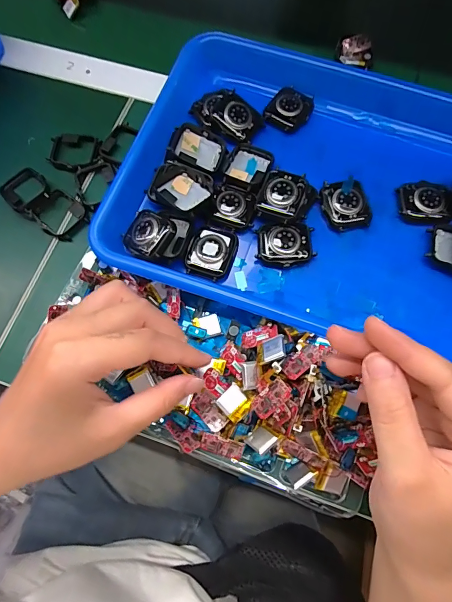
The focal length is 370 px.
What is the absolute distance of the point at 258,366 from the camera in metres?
0.26

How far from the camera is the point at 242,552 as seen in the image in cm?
34.2

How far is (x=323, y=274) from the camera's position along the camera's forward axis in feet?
0.97

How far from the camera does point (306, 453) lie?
0.805ft

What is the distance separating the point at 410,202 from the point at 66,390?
11.34 inches

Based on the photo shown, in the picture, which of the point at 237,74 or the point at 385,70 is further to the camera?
the point at 385,70

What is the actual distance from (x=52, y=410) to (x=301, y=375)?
152mm

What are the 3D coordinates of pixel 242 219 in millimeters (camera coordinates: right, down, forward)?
(13, -67, 305)

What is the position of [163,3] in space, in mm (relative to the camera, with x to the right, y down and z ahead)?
(-235, -1115, 1394)

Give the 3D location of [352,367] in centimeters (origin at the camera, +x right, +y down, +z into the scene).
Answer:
(6.5, 3.4, 19.1)

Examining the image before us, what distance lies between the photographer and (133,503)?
383mm

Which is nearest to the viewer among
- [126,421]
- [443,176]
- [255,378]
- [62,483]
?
[126,421]

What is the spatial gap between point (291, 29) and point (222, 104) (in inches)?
40.23

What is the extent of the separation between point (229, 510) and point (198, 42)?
48.0 cm

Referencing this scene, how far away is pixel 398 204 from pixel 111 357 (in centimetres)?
25.9

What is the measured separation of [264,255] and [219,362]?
92mm

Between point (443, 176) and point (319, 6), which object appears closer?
point (443, 176)

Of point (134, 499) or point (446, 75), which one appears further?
point (446, 75)

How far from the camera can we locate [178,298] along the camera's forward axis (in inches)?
11.43

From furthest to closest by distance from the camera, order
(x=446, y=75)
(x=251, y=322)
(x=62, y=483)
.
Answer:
(x=446, y=75) > (x=62, y=483) > (x=251, y=322)

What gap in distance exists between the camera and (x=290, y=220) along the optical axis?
0.29 meters

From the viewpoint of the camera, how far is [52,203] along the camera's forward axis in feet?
1.09

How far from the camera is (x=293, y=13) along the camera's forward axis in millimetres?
1069
